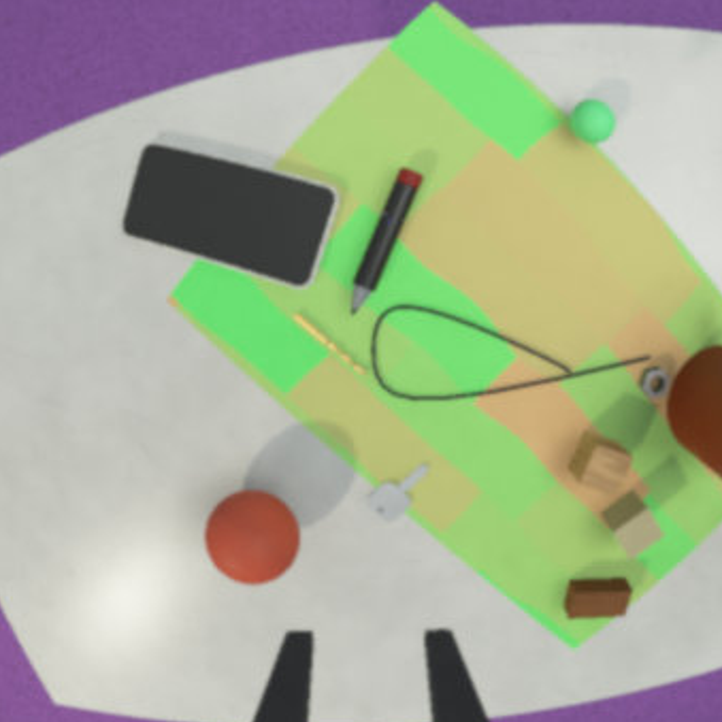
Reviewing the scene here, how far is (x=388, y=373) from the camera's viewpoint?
0.351 metres

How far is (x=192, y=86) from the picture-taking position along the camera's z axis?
1.062 feet

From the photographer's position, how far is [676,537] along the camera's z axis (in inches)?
14.04

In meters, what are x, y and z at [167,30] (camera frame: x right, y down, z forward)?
(-0.439, -0.754, 1.008)

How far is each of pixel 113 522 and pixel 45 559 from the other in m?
0.104

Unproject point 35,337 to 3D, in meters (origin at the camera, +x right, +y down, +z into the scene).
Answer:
(-0.258, -0.022, 0.372)

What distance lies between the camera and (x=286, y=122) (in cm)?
32.5

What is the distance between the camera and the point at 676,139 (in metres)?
0.301

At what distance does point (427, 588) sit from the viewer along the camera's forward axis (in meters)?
0.384

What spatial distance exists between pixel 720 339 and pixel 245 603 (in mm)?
421

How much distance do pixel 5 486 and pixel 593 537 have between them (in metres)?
0.503

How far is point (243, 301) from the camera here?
35.0cm

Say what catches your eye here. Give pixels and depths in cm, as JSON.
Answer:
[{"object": "marker", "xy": [384, 235], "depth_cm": 31.8}, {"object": "ball", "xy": [252, 537], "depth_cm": 31.9}, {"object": "key", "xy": [395, 497], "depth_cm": 36.6}, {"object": "phone", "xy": [231, 214], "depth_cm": 33.1}, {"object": "cube", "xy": [599, 463], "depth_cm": 32.0}, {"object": "nut", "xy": [661, 382], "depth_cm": 33.0}]

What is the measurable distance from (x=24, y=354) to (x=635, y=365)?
1.515 feet

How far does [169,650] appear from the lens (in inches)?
16.69
